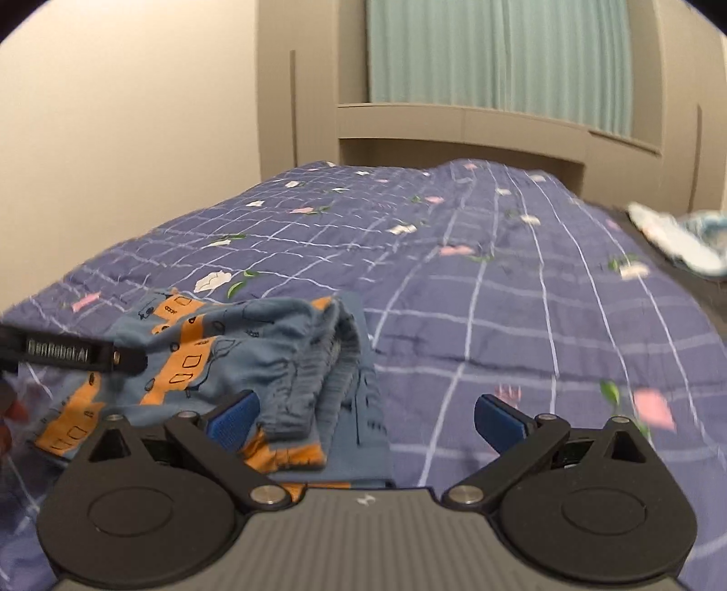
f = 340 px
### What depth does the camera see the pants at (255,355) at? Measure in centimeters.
17.1 centimeters

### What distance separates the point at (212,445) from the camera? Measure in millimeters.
71 millimeters

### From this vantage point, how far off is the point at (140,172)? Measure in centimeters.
115.2 centimeters

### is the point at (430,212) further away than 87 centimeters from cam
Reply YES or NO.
NO

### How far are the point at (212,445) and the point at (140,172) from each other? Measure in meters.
1.607 meters

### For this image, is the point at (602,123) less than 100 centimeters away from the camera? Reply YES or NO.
NO

